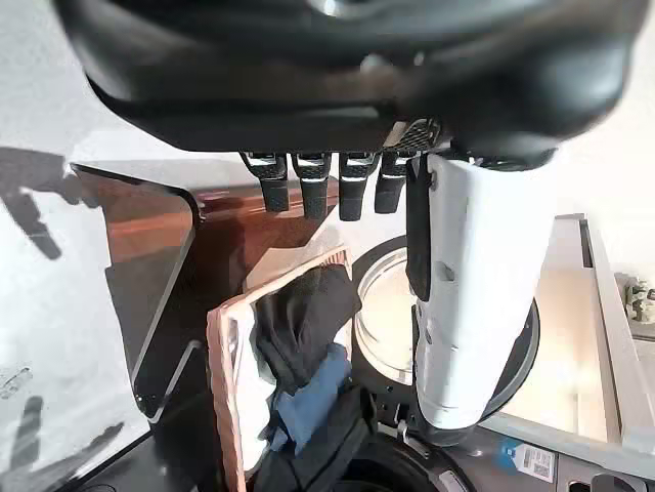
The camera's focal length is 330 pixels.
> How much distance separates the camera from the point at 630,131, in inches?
Estimated at 20.2 inches.
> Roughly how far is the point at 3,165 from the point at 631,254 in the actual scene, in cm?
About 81.7 centimeters apart.
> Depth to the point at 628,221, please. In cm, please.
55.2 centimeters, roughly.
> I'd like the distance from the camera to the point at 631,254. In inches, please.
Approximately 21.9 inches.
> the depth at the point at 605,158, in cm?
Somewhere near 55.3 centimeters.
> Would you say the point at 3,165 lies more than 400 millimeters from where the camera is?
no
